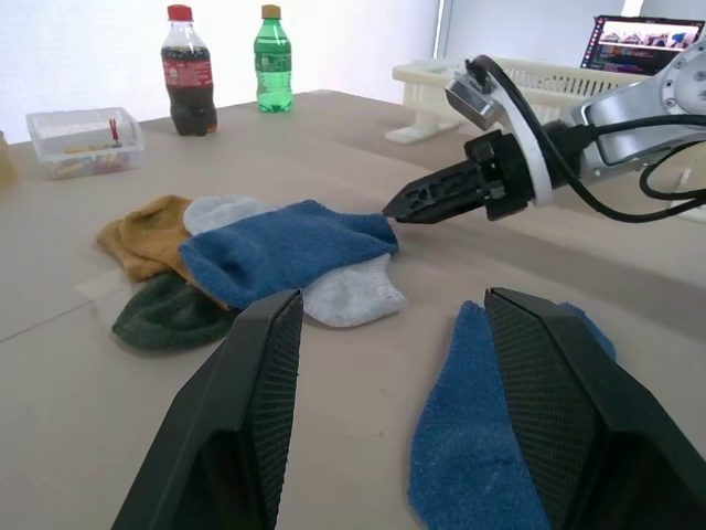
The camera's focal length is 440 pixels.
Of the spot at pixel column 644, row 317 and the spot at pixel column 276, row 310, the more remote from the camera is the spot at pixel column 644, row 317.
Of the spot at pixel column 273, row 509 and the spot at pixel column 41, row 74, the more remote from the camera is the spot at pixel column 41, row 74.
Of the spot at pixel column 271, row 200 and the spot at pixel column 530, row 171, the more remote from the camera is the spot at pixel column 271, row 200.
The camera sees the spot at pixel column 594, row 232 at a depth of thirty-nine centimetres.
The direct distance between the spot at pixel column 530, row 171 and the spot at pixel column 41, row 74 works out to seventy-five centimetres.
